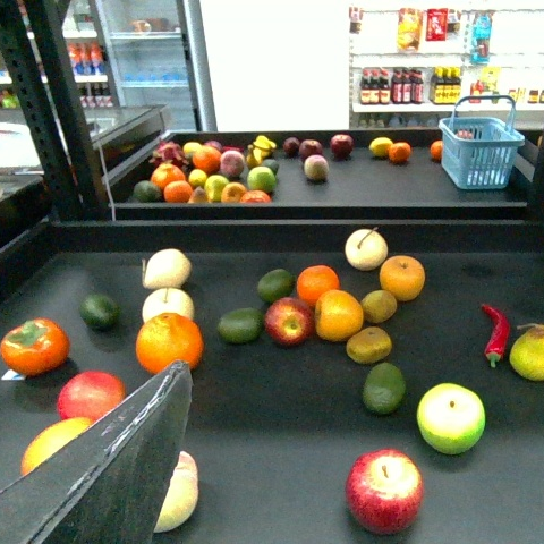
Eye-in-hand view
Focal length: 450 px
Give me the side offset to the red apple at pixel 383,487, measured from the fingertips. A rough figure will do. Right: 4cm
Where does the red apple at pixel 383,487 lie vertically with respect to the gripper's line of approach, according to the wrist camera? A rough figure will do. Down: 34cm
